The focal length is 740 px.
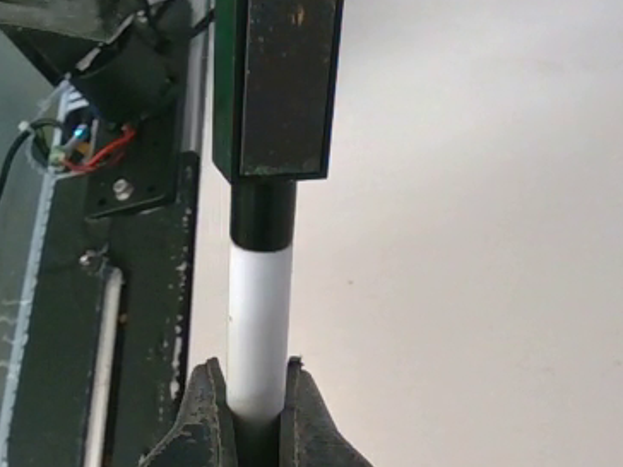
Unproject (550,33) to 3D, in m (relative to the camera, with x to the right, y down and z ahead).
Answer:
(0.143, -0.119, 0.465)

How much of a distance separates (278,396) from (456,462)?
10.36 inches

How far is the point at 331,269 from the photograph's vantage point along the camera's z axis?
0.432 m

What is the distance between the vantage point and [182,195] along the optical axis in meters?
0.502

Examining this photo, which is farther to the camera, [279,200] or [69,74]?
[69,74]

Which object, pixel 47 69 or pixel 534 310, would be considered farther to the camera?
pixel 47 69

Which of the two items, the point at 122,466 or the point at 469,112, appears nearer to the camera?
the point at 122,466

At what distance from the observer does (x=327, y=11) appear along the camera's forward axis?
0.088 metres

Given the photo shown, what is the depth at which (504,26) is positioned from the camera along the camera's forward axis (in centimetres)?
48.2

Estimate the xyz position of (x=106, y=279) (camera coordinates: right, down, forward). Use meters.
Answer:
(-0.137, 0.031, 0.483)

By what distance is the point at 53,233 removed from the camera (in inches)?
20.61

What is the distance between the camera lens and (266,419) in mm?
112

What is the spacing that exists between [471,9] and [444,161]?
0.119 metres

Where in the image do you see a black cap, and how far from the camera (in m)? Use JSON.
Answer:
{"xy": [278, 81], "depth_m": 0.089}

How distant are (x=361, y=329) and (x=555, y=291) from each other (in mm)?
102

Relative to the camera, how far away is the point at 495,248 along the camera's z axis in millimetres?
403

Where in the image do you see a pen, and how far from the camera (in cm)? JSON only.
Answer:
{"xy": [259, 320], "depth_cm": 10.4}

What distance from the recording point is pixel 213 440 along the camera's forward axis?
0.333 feet

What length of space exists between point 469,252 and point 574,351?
3.09 inches
